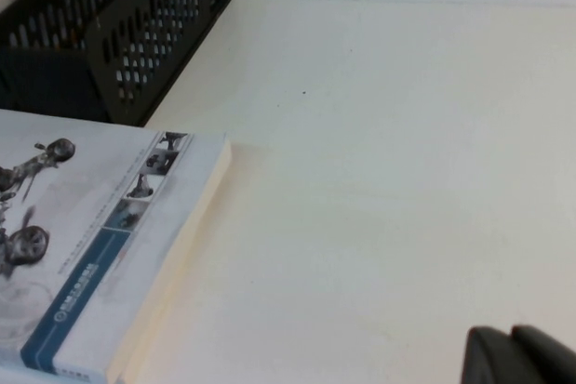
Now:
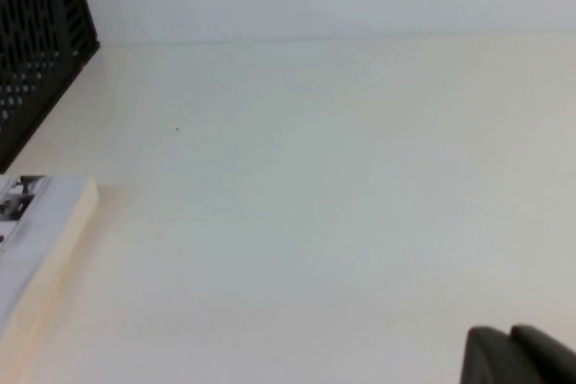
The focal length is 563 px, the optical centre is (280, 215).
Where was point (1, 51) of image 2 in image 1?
[152, 6]
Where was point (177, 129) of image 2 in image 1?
[304, 92]
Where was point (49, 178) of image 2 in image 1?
[191, 136]
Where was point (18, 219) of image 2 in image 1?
[165, 174]
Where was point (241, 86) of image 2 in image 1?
[370, 49]
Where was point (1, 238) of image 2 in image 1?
[151, 191]
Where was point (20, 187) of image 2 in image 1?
[166, 143]
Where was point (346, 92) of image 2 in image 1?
[479, 66]
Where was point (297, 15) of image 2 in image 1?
out of view
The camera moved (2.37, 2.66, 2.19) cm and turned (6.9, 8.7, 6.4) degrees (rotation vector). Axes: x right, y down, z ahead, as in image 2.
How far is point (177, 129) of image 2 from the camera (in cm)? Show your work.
Same point in image 1: (304, 92)
Lens distortion: small
With the camera's turn undone = (304, 92) rotated by (-6.9, -8.7, -6.4) degrees = (209, 164)
Parallax in y = 164 − 129 = 35 px
Pixels from centre = 164 − 215 = -51 px
Depth = (focal length × move down − pixels from centre × move ahead) / parallax = (563 × 2.66 − (-51) × 2.19) / 35 = (1497.58 − (-111.69)) / 35 = 1609.27 / 35 = 46.0 cm
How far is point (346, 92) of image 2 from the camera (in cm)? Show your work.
Same point in image 1: (479, 66)
Lens distortion: small
With the camera's turn undone = (479, 66) rotated by (-6.9, -8.7, -6.4) degrees = (371, 126)
Parallax in y = 126 − 92 = 34 px
Pixels from centre = 126 − 215 = -89 px
Depth = (focal length × move down − pixels from centre × move ahead) / parallax = (563 × 2.66 − (-89) × 2.19) / 34 = (1497.58 − (-194.91)) / 34 = 1692.49 / 34 = 49.8 cm
